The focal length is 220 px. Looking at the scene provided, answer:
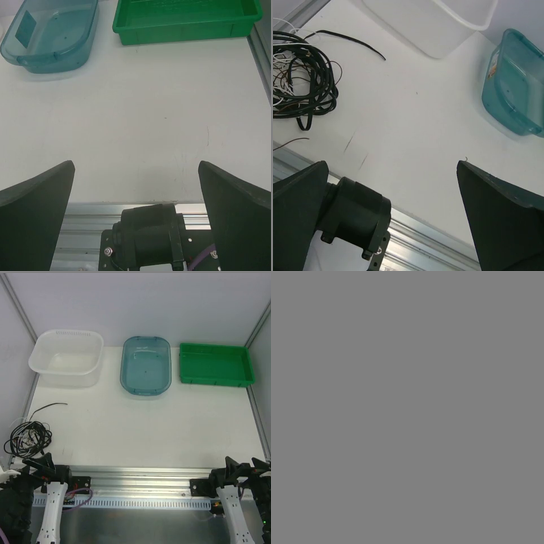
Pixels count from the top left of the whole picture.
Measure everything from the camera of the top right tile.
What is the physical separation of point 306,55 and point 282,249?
398 millimetres

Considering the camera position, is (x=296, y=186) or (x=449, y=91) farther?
(x=449, y=91)

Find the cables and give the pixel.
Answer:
(274, 76)

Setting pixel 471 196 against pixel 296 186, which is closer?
pixel 296 186

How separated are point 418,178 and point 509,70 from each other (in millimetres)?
578

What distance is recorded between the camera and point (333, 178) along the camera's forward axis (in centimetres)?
37.5

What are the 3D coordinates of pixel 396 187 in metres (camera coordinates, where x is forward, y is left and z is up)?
(0.431, 0.023, -0.101)

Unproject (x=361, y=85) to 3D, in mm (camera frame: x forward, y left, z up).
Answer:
(478, 102, 110)

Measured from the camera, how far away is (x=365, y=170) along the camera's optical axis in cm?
41.2

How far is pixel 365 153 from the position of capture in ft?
1.39

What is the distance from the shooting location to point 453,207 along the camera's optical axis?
47.7cm

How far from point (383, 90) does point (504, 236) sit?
447 millimetres

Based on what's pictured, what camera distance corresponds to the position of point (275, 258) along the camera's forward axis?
81 millimetres

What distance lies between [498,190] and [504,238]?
1.8 centimetres

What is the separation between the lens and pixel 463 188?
13.9 cm

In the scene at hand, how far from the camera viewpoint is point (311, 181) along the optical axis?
0.385 ft

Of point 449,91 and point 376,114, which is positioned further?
point 449,91

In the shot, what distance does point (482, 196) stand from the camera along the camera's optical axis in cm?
10.9
